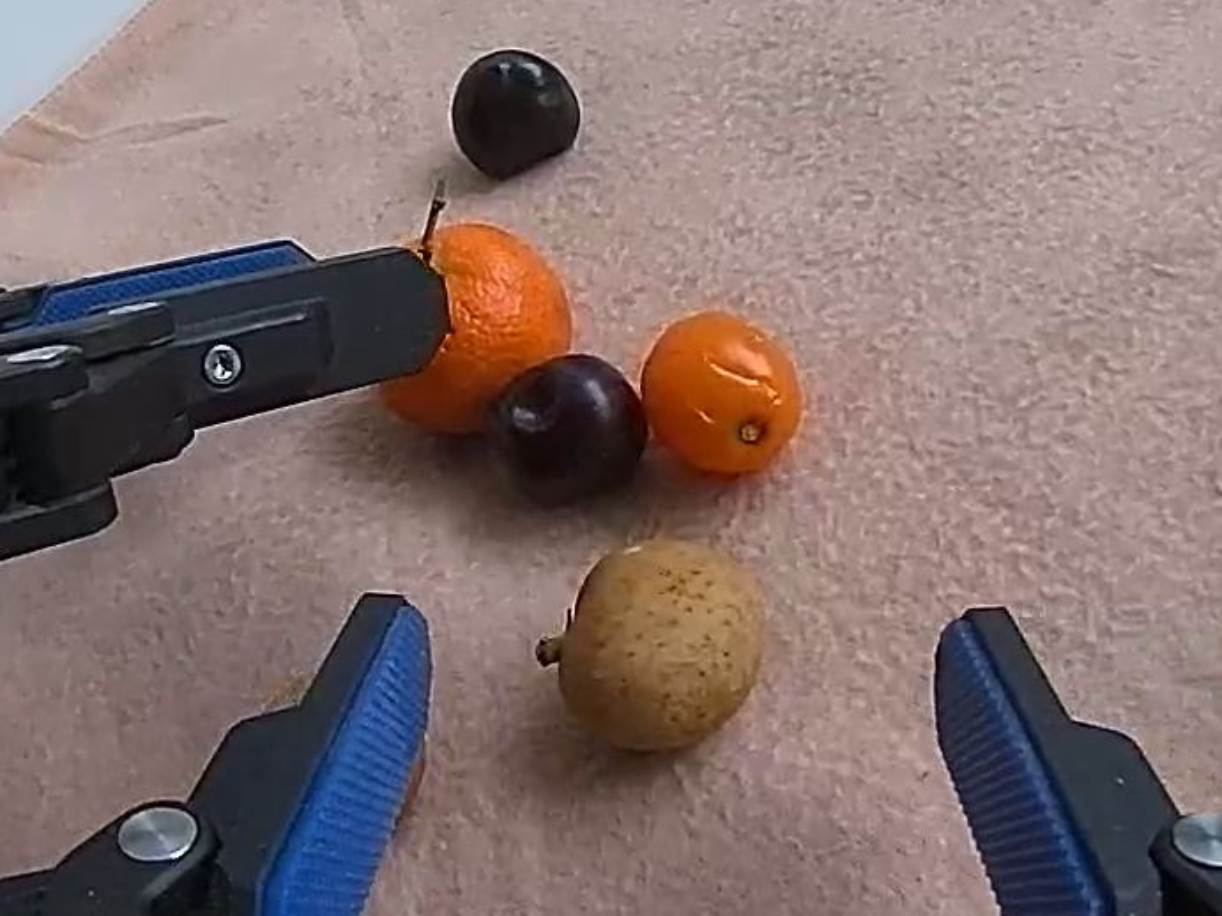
Input: Is the small orange fruit at (x=718, y=395) narrow enough to fit in a gripper that opens to 14 millimeters?
a. Yes b. No
Output: b
Input: Using the wrist camera's axes, express the position of the small orange fruit at (x=718, y=395) relative to the dark cherry at (x=566, y=430) as left/right, up/down and forward/back distances.
a. right: 23 millimeters, up: 6 millimeters, back: 6 millimeters b. left: 23 millimeters, up: 6 millimeters, back: 6 millimeters
Output: a
Input: Check this for me: is the small brown round fruit at (x=660, y=648) narrower than 59 millimeters?
a. Yes b. No
Output: a
Input: Across the image, toward the small orange fruit at (x=718, y=395), which way does the lone dark fruit at (x=513, y=117) need to go? Left or right?
a. left b. right
Output: b
